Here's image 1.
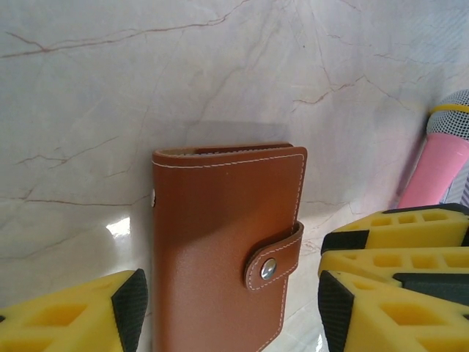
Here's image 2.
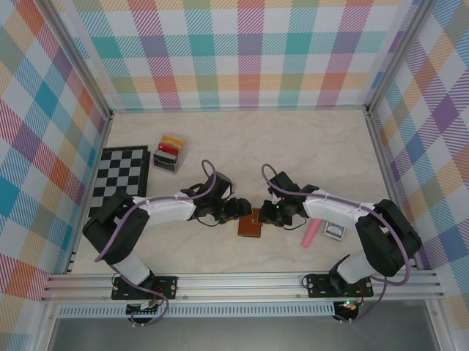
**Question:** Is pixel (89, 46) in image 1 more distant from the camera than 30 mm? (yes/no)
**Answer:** Yes.

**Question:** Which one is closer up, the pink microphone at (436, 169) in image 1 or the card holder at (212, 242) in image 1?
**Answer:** The card holder.

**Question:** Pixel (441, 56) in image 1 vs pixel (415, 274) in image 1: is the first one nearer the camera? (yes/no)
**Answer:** No.

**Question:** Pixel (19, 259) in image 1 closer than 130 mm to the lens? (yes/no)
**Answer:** Yes.

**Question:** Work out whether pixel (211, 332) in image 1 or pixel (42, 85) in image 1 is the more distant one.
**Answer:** Pixel (211, 332) in image 1.

